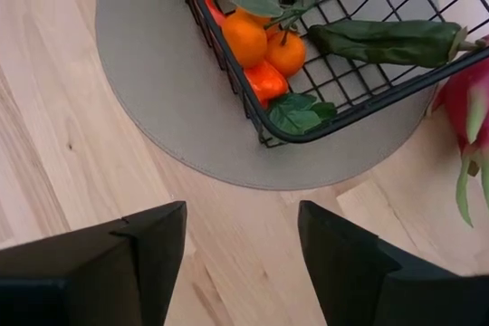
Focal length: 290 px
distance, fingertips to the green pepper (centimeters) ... 25.2
